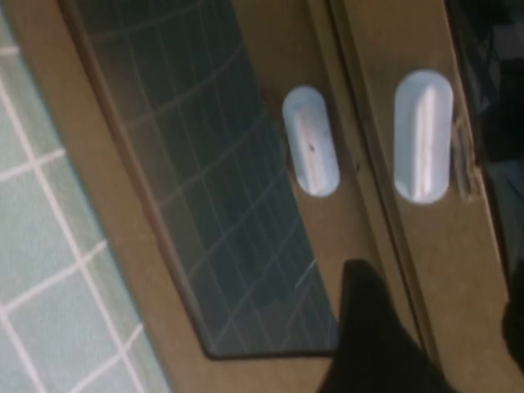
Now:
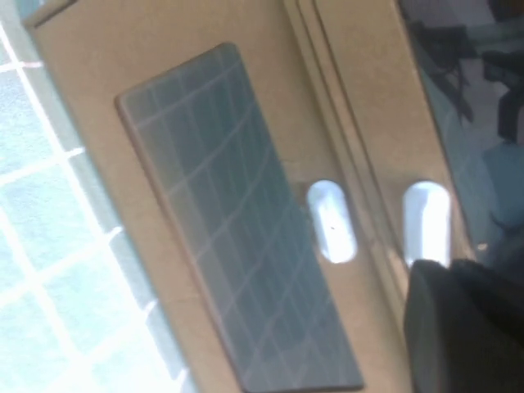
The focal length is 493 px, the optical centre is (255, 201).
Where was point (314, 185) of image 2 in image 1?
[291, 92]
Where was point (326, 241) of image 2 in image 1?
[303, 167]
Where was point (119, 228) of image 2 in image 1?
[62, 154]
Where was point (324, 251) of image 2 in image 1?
[300, 180]
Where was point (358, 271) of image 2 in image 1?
[340, 208]
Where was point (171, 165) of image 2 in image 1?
[118, 69]
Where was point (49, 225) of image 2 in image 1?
out of view
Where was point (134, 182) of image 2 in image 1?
[74, 91]
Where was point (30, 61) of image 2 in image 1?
out of view
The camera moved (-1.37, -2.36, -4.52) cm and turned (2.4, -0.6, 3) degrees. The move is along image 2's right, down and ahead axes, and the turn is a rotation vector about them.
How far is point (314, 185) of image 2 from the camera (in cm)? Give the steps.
Same point in image 1: (291, 92)
Lens distortion: small
Corrected for the turn = (291, 92) rotated by (-2.4, 0.6, -3) degrees = (291, 112)
Shift in y = 112 - 185 = -73 px
Pixels from centre = 112 - 201 = -89 px
Depth = (focal length · move down - pixels from centre · move ahead) / shift = (493 · (-2.36) - (-89) · (-4.52)) / (-73) = (-1163.48 - 402.28) / (-73) = -1565.76 / (-73) = 21.4 cm
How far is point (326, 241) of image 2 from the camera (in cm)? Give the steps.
Same point in image 1: (303, 167)
Lens distortion: small
Corrected for the turn = (303, 167) rotated by (-2.4, 0.6, -3) degrees = (307, 185)
Shift in y = 185 - 241 = -56 px
Pixels from centre = 185 - 201 = -16 px
Depth = (focal length · move down - pixels from centre · move ahead) / shift = (493 · (-2.36) - (-16) · (-4.52)) / (-56) = (-1163.48 - 72.32) / (-56) = -1235.8 / (-56) = 22.1 cm
